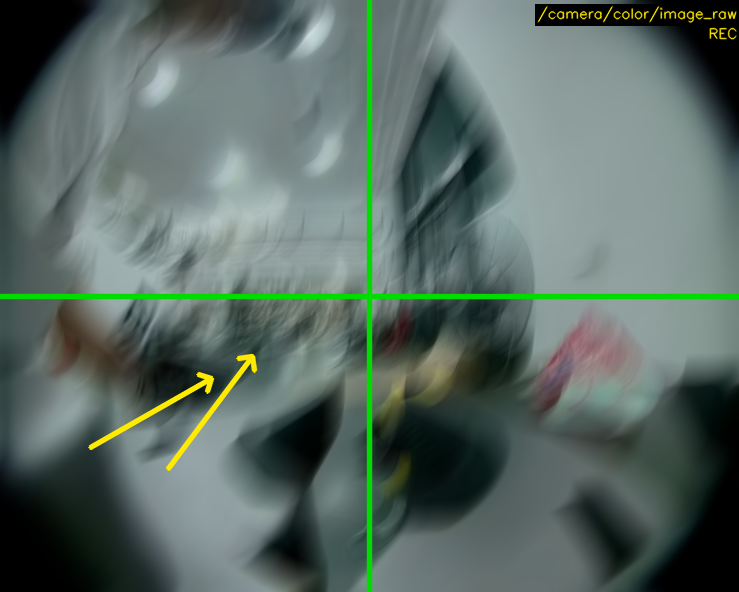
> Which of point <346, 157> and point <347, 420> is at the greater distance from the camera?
Point <346, 157>.
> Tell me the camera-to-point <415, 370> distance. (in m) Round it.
Around 1.5 m.
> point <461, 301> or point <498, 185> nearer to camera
Point <461, 301>.
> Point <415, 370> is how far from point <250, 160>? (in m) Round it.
Around 6.3 m.
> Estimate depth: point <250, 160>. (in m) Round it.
Around 3.8 m.
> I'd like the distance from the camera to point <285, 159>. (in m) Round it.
Around 4.0 m.
